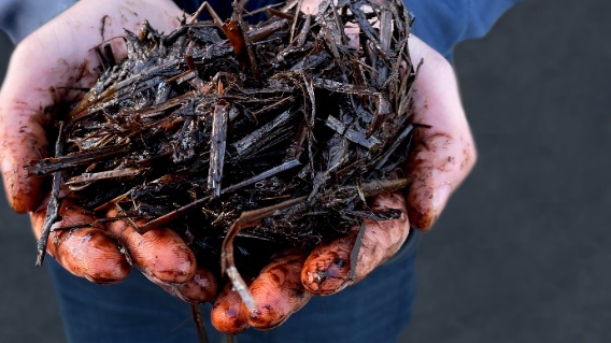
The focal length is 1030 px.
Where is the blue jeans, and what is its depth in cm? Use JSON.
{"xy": [174, 318], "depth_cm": 95.1}
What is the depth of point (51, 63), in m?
0.85
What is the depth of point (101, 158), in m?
0.74
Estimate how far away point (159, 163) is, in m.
0.73
